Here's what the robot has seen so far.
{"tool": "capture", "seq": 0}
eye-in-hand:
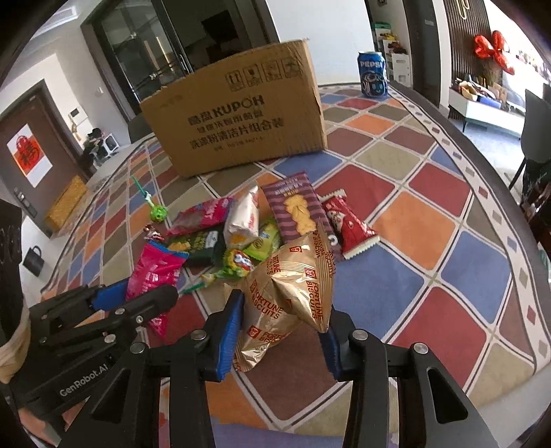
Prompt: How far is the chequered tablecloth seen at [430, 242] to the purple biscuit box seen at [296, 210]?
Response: roughly 122 mm

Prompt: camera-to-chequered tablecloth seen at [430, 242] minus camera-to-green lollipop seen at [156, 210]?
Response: -105 mm.

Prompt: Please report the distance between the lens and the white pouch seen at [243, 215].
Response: It's about 175 mm away.

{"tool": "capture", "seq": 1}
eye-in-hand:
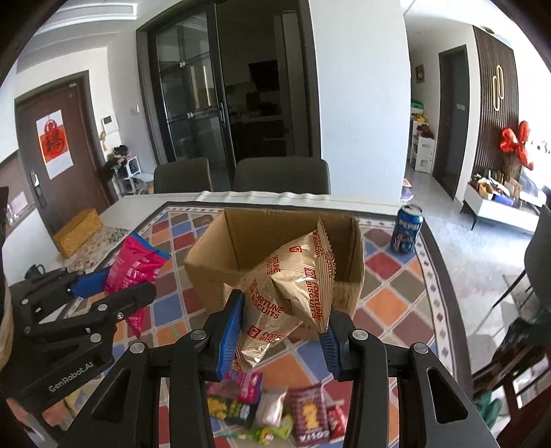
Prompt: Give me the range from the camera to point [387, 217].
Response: 573 mm or so.

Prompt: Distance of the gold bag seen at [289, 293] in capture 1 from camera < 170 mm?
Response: yes

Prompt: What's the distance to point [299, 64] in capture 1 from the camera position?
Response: I'd estimate 1093 mm.

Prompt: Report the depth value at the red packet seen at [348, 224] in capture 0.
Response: It's about 161 mm away.

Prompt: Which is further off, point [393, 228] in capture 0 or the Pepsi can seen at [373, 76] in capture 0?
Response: That would be the Pepsi can seen at [373, 76] in capture 0.

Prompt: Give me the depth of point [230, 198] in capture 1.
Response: Somewhere near 757 mm.

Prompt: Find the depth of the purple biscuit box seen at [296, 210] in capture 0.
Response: I'd estimate 178 mm.

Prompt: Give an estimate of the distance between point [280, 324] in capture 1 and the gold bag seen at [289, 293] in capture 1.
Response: ~22 mm

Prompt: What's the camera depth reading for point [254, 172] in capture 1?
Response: Point [254, 172] in capture 1 sits about 782 mm away.

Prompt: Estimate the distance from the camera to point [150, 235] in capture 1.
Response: Approximately 615 mm.

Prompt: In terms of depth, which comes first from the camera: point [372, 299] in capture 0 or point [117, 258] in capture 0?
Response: It looks like point [372, 299] in capture 0 is nearer.

